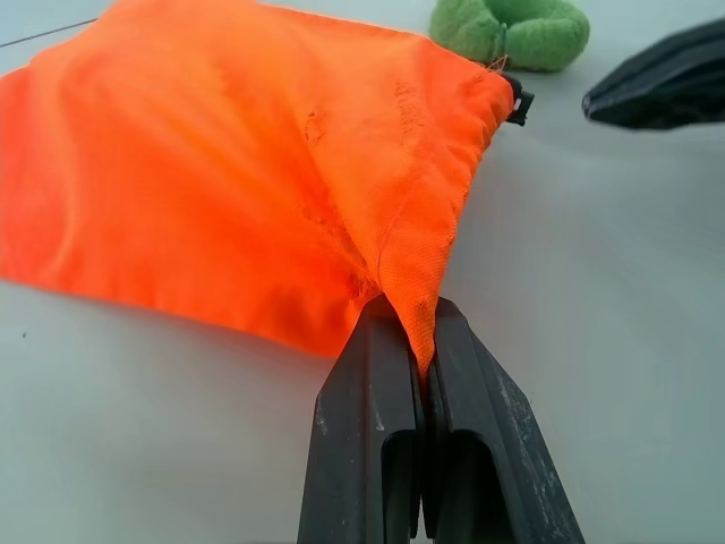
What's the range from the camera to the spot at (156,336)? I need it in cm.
Depth: 13 cm.

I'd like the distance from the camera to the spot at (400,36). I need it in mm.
Somewhere near 162 mm.

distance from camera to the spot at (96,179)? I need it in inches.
Around 6 in.

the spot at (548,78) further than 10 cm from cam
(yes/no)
yes

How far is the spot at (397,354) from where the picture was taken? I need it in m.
About 0.07 m from the camera.

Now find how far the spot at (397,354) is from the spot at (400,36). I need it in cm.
About 13 cm apart.

